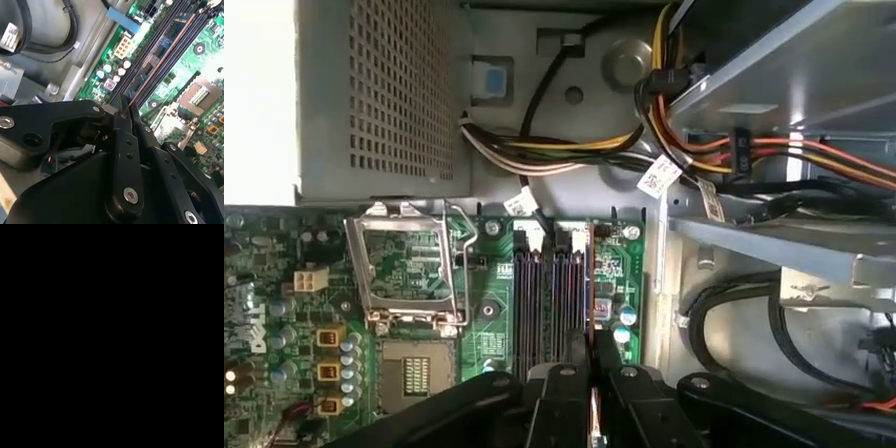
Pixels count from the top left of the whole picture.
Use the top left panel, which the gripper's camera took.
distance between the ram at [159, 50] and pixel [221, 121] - 12 cm
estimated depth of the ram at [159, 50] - 18 cm
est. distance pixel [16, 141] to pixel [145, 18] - 15 cm
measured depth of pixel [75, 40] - 20 cm
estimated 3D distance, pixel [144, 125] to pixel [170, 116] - 10 cm
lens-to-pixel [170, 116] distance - 22 cm
